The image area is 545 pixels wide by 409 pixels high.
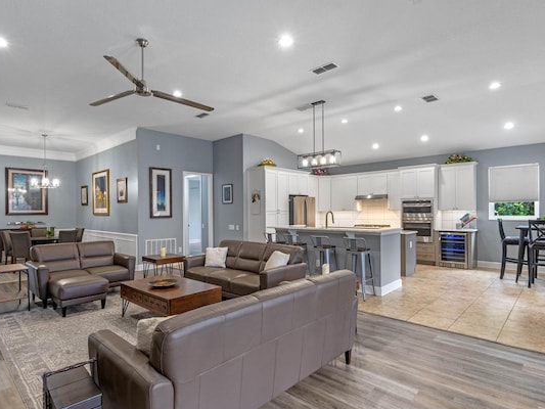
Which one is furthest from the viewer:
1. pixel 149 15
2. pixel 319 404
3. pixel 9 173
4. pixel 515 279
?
pixel 9 173

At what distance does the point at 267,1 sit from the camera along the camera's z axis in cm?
301

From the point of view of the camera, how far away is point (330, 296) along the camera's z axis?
2.59m

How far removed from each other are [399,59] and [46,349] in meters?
5.18

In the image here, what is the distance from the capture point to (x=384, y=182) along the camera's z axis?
8909 mm

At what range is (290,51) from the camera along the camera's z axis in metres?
3.98

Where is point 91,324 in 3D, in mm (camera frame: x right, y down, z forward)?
(-2196, 1457, 3933)

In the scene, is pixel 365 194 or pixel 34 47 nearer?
pixel 34 47

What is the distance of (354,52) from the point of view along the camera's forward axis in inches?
159

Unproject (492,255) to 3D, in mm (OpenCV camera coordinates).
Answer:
(5073, 1172, 7687)

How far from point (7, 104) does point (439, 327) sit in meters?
7.45

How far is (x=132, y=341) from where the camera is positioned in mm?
3421

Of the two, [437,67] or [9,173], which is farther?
[9,173]

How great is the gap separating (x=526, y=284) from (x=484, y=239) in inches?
78.1

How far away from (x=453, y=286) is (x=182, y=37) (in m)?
5.73

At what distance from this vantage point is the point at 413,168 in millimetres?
8298

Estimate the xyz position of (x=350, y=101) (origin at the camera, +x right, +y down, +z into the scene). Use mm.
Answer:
(1369, -1814, 5879)

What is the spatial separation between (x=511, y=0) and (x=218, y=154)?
6583 millimetres

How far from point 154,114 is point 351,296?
5.23m

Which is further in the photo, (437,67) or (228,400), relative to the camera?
(437,67)

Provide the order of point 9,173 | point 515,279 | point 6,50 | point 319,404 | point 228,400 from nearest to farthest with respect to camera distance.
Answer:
point 228,400
point 319,404
point 6,50
point 515,279
point 9,173

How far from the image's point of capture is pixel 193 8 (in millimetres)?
3101

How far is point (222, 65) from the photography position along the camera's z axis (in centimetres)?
435
